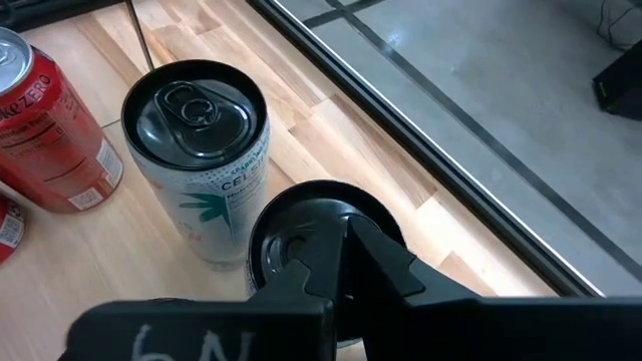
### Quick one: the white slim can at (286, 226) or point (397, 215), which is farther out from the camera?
My answer is point (397, 215).

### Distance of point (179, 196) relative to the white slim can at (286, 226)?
~1.9 inches

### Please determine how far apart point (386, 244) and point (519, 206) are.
I get 63.0 inches.

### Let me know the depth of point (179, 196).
Its depth is about 5.1 inches.

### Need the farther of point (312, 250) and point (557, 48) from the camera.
Point (557, 48).

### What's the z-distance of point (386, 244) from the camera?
Its depth is about 3.2 inches.

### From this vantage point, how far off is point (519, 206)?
Looks like 56.1 inches.

